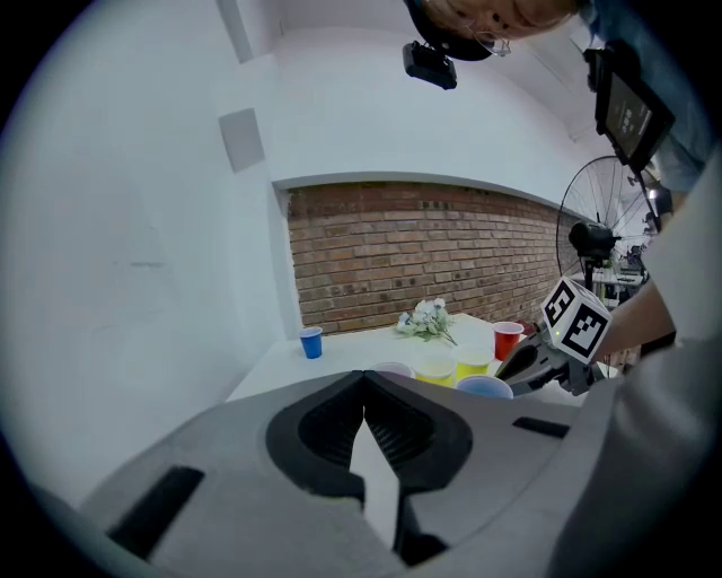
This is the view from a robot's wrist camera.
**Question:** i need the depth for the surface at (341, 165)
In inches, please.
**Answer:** 24.8 in

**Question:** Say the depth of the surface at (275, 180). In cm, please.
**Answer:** 60.1 cm

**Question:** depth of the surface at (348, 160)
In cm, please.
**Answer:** 63.1 cm

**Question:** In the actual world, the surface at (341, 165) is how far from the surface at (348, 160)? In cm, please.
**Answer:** 3.7 cm

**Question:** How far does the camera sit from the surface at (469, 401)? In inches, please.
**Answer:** 2.4 in

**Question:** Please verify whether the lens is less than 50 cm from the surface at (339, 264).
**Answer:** No

